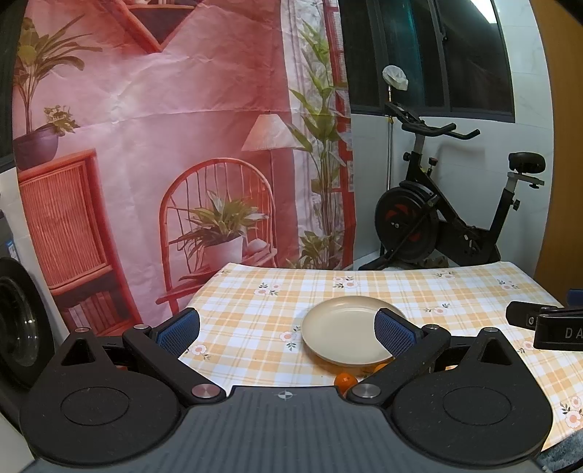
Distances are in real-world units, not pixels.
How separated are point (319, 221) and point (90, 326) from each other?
914mm

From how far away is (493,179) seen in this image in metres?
1.182

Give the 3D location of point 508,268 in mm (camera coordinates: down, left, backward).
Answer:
(64, -653, -601)

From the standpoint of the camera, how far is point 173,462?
1.40 inches

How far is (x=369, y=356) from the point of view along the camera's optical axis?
412mm

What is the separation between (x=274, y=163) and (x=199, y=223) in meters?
0.330

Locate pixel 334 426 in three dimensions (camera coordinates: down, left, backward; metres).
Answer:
(0.038, -0.010, -0.048)

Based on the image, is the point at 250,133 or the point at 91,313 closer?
the point at 91,313

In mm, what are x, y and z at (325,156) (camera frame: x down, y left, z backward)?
(-366, -163, -1060)

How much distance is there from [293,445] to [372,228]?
190.8 centimetres

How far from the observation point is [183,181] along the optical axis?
2.231 ft

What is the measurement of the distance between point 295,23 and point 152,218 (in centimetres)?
87.6

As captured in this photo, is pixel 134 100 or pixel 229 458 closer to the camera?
pixel 229 458

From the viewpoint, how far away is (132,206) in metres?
0.594

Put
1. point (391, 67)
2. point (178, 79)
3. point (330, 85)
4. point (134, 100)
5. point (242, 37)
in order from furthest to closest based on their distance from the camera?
1. point (391, 67)
2. point (330, 85)
3. point (242, 37)
4. point (178, 79)
5. point (134, 100)

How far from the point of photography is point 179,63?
0.569 meters

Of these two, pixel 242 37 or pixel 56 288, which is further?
pixel 242 37

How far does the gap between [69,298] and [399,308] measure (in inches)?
30.11

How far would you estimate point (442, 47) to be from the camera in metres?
1.203

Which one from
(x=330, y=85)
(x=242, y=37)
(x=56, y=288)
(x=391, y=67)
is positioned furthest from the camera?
(x=391, y=67)

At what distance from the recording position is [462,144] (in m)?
1.295

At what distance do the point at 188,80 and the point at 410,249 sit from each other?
1.474 metres

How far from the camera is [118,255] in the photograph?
59.1 centimetres
